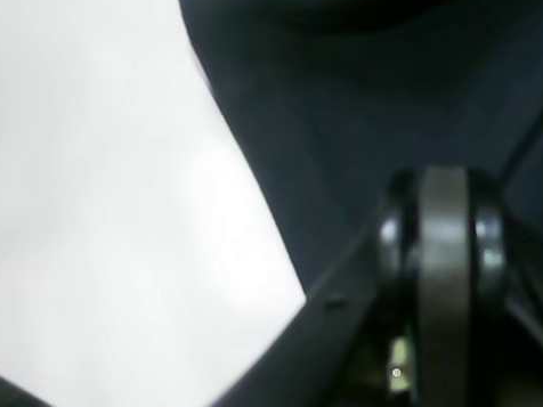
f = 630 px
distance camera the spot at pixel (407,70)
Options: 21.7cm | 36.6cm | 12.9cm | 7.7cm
21.7cm
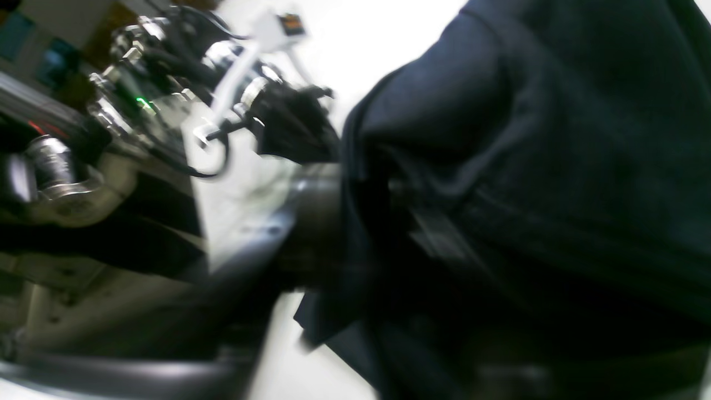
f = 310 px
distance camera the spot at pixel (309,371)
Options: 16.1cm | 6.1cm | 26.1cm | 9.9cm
26.1cm
